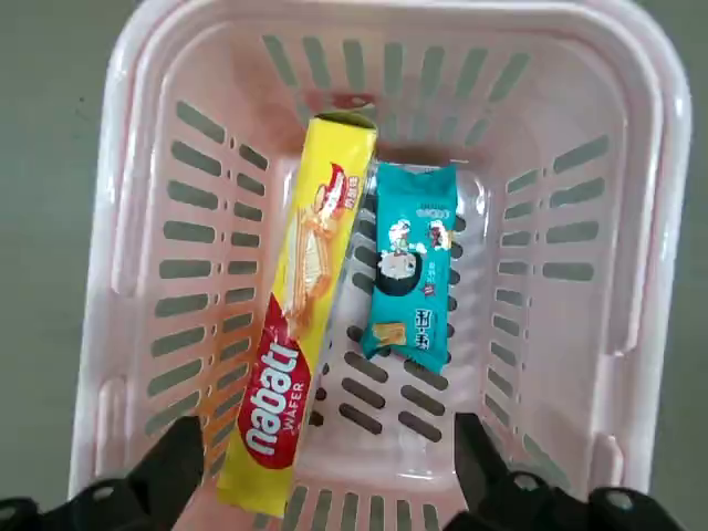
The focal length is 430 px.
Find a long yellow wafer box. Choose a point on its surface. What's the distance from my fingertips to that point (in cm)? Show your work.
Where the fingertips would meet: pixel (332, 417), depth ≈ 15.6 cm
Long yellow wafer box: pixel (303, 299), depth ≈ 20.2 cm
Forward = object depth − fingertip depth = 20.2 − 15.6 = 4.6 cm
Right of the fingertips ≈ -1.6 cm
Down from the fingertips ≈ -4.0 cm
Total distance = √(forward² + right² + down²) = √(4.6² + (-1.6)² + (-4.0)²) = 6.3 cm
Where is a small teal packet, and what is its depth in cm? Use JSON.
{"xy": [413, 262], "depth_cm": 25.8}
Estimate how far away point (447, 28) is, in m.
0.152
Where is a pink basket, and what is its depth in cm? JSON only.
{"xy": [647, 144], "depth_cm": 14.1}
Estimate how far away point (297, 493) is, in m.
0.275
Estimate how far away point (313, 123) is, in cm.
20.5
